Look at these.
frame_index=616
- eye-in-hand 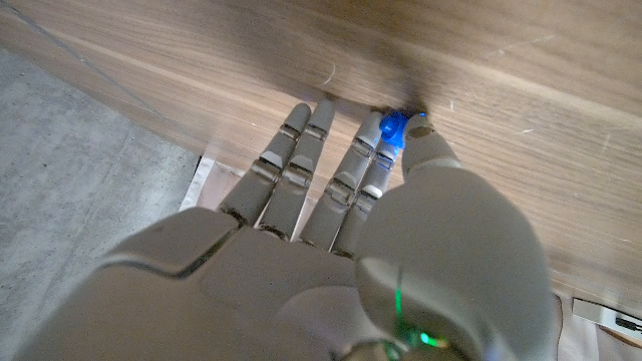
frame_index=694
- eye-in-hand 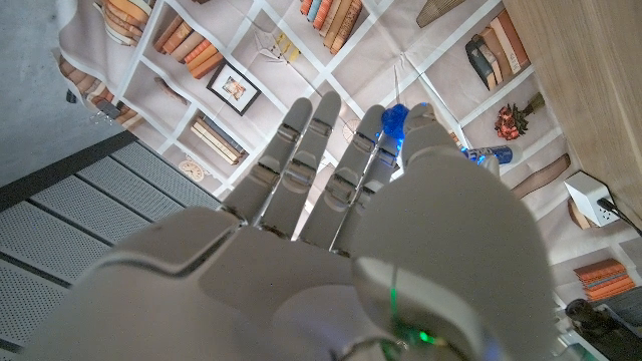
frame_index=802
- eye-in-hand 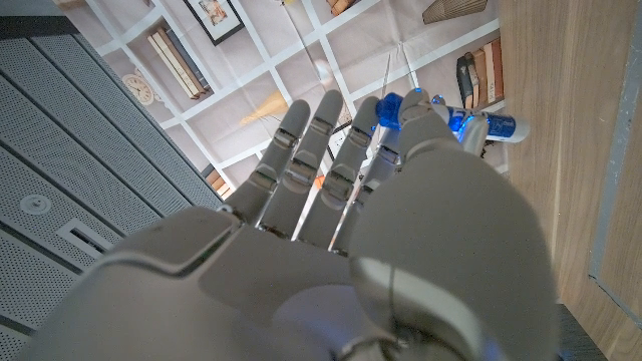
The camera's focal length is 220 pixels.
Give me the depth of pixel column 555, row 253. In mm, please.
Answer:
563 mm
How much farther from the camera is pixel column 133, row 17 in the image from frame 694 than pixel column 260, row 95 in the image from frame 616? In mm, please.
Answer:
341 mm
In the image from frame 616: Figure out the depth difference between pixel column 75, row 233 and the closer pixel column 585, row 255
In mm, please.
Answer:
266 mm
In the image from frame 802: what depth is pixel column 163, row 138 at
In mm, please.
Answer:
1406 mm
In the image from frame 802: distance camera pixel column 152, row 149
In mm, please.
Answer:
1327 mm
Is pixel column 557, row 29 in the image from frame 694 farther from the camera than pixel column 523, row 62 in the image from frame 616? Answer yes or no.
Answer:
yes
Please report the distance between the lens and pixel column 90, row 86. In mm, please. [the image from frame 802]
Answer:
1139 mm
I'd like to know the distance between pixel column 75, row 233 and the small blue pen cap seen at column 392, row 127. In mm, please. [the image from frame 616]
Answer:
757 mm
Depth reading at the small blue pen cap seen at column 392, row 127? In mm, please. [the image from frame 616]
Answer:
130 mm
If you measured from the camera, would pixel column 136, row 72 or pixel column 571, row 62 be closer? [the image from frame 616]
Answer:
pixel column 571, row 62
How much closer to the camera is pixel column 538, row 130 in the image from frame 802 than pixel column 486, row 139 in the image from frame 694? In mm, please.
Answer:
122 mm
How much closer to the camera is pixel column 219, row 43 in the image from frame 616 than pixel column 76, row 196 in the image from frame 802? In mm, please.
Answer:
818 mm
